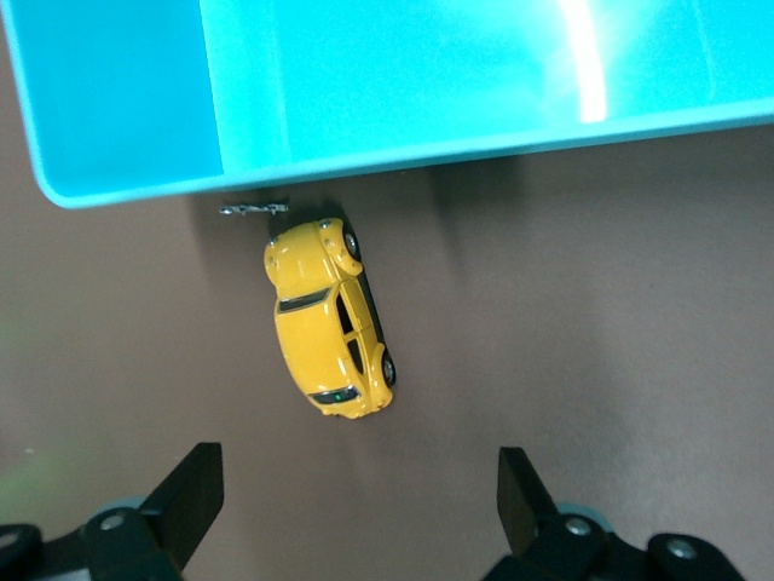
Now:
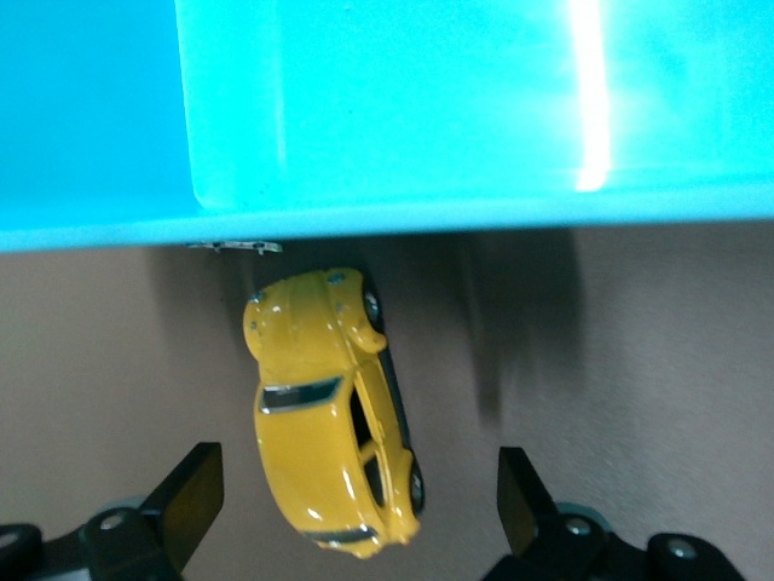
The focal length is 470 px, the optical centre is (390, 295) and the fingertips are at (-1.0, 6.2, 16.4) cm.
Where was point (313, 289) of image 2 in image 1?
[310, 232]
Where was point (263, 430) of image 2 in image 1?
[280, 325]
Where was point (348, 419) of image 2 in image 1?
[335, 312]
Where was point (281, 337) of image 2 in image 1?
[289, 265]
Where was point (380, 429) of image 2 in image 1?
[358, 323]
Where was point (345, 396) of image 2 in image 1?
[333, 298]
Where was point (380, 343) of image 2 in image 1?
[357, 267]
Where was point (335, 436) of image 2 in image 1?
[327, 324]
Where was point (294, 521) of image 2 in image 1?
[303, 387]
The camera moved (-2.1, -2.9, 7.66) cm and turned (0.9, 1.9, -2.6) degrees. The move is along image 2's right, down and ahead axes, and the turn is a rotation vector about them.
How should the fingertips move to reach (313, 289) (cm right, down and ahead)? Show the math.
In image 1: (310, 232)
Lens distortion: small
With the camera's turn undone = (310, 232) rotated by (-0.9, -1.9, 2.6) degrees = (297, 235)
Disparity in y = 235 − 289 = -54 px
Pixels from centre = 235 − 295 = -60 px
Depth = (focal length × move down − pixels from centre × move ahead) / disparity = (470 × (-2.9) − (-60) × 7.66) / (-54) = (-1363 − (-459.6)) / (-54) = -903.4 / (-54) = 16.7 cm
Right of the camera = (x − centre x) × depth / focal length = (313 − 390) × 16.7 / 470 = -2.7 cm
Down from the camera = (y − centre y) × depth / focal length = (289 − 295) × 16.7 / 470 = -0.2 cm
Offset = (right, down, depth) − fingertips = (-2.7, -0.2, 16.7) − (-1.0, 6.2, 16.4) = (-1.7, -6.4, 0.3) cm
Between the fingers? no
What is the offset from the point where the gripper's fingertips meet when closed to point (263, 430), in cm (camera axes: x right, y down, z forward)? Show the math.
In image 1: (280, 325)
Lens distortion: small
With the camera's turn undone = (280, 325) rotated by (-0.9, -1.9, 2.6) degrees = (262, 327)
Disparity in y = 327 − 430 = -103 px
Pixels from centre = 327 − 295 = 32 px
Depth = (focal length × move down − pixels from centre × move ahead) / disparity = (470 × (-2.9) − 32 × 7.66) / (-103) = (-1363 − 245.12) / (-103) = -1608.12 / (-103) = 15.6 cm
Right of the camera = (x − centre x) × depth / focal length = (263 − 390) × 15.6 / 470 = -4.2 cm
Down from the camera = (y − centre y) × depth / focal length = (430 − 295) × 15.6 / 470 = 4.5 cm
Offset = (right, down, depth) − fingertips = (-4.2, 4.5, 15.6) − (-1.0, 6.2, 16.4) = (-3.2, -1.7, -0.8) cm
Between the fingers? no
